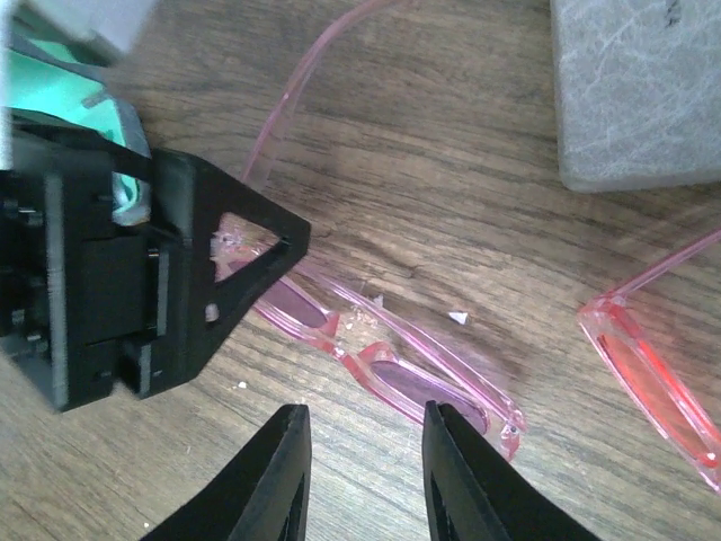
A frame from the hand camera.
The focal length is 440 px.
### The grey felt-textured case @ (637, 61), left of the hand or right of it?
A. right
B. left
A

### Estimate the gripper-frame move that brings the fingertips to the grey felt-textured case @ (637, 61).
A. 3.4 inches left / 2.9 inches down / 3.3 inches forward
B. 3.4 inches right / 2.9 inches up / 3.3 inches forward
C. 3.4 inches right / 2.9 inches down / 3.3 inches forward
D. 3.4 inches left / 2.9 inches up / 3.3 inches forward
B

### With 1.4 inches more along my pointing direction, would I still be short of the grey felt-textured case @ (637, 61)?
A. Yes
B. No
A

